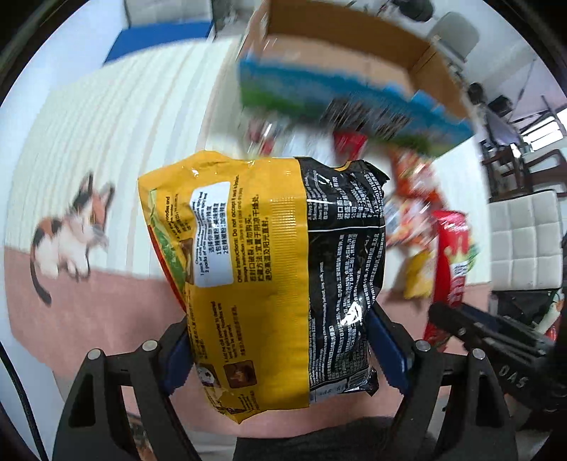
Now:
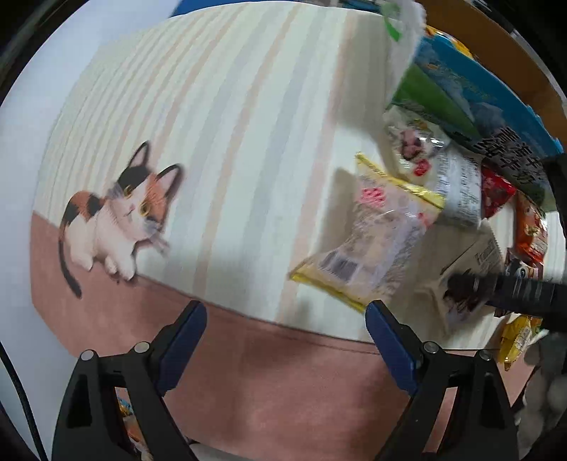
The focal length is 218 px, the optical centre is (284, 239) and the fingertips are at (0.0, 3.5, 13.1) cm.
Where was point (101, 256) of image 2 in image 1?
[64, 264]
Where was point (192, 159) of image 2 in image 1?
[119, 178]
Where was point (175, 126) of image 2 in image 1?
[108, 155]
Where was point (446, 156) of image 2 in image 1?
[290, 134]
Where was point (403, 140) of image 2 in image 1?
[249, 132]
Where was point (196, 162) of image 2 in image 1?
[121, 180]
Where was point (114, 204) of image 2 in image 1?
[71, 222]
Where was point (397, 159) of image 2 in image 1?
[246, 144]
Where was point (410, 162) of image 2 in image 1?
[258, 144]
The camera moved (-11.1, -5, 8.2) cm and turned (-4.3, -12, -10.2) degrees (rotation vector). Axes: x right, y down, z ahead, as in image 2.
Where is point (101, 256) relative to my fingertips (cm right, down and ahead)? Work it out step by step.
Match in image 1: (64, 264)
Lens distortion: too large to triangulate
Depth ~ 19.3 cm
Right of the camera ~ -22.1 cm
Down from the camera ~ 2.0 cm
Offset = (right, down, depth) - fingertips = (-22.1, 2.0, 19.3) - (0.0, 3.5, 13.1) = (-22.1, -1.5, 6.2) cm
Would closing now pinch that exact spot? no
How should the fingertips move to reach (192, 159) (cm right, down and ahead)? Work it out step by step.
Match in image 1: (119, 178)
Lens distortion: too large to triangulate
Depth ~ 18.4 cm
Right of the camera ~ -8.7 cm
Down from the camera ~ -7.6 cm
Offset = (right, down, depth) - fingertips = (-8.7, -7.6, 18.4) - (0.0, 3.5, 13.1) = (-8.7, -11.1, 5.3) cm
Would closing now pinch that exact spot? no
